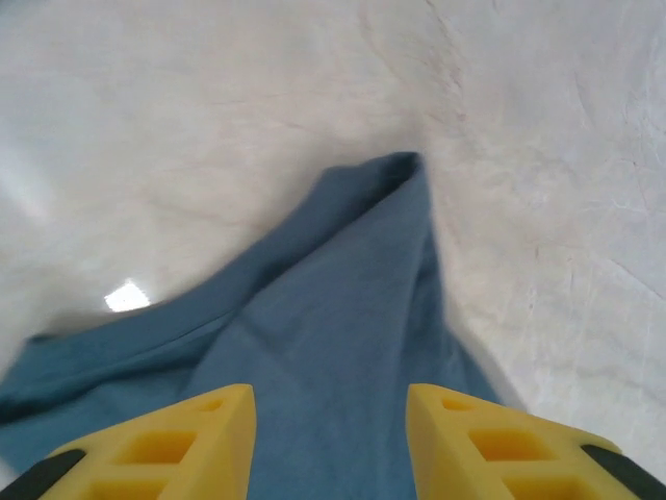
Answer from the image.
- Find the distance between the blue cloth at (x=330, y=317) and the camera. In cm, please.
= 20.3
